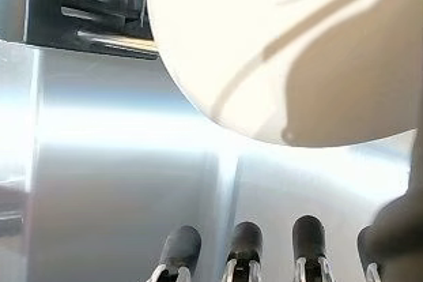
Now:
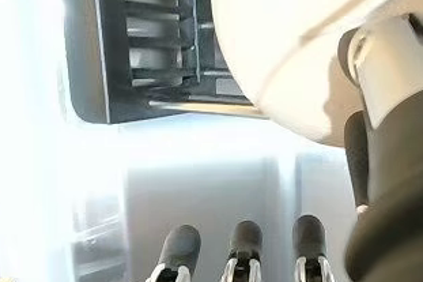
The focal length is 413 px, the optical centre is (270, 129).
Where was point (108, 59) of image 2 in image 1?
out of view
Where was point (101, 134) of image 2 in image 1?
[15, 55]
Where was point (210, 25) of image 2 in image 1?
out of view
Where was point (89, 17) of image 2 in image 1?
out of view
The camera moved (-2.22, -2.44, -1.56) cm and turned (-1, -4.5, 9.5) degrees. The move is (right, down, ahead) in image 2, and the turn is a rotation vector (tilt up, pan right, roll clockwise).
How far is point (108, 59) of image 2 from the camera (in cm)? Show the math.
Match in image 1: out of view, so can't triangulate
Depth ≈ 23.5 cm
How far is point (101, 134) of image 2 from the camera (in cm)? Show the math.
Match in image 1: (15, 55)
Lens distortion: small
Corrected for the turn = (15, 55) rotated by (1, 4.5, -9.5) degrees = (48, 90)
Shift in x = 48 - 101 = -53 px
Pixels from centre = 48 - 270 = -222 px
Depth = (focal length × move right - pixels from centre × move ahead) / shift = (413 × (-2.22) - (-222) × (-1.56)) / (-53) = (-916.86 - 346.32) / (-53) = -1263.18 / (-53) = 23.8 cm
